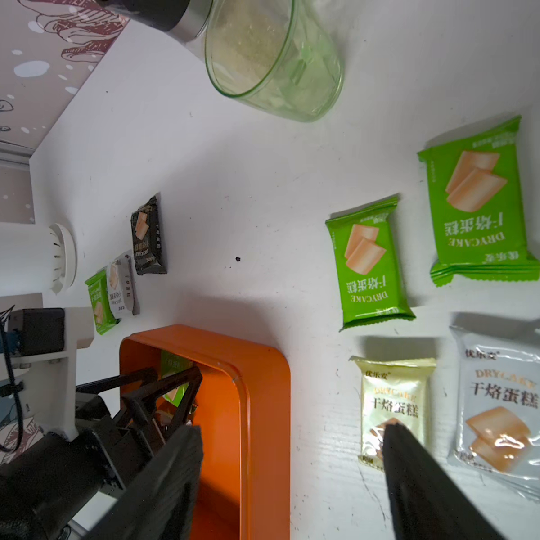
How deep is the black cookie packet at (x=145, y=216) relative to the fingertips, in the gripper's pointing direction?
29.5 centimeters.

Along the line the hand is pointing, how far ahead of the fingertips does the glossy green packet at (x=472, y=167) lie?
Approx. 11.4 centimeters.

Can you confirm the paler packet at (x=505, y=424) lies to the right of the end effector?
Yes

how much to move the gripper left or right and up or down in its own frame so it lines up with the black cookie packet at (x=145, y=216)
The alignment correction needed for the black cookie packet at (x=145, y=216) in the gripper frame is 17.8 centimeters to the left and 2.6 centimeters down.

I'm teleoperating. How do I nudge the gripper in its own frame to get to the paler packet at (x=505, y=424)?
Measured from the fingertips in the gripper's frame, the paler packet at (x=505, y=424) lies 11.7 centimeters to the right, 5.7 centimeters down and 5.0 centimeters forward.

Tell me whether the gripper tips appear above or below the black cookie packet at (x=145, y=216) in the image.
The gripper tips appear below the black cookie packet at (x=145, y=216) in the image.

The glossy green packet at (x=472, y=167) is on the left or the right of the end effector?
Right!

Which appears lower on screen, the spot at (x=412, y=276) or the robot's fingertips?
The robot's fingertips are lower in the shot.

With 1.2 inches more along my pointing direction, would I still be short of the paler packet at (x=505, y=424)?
Yes

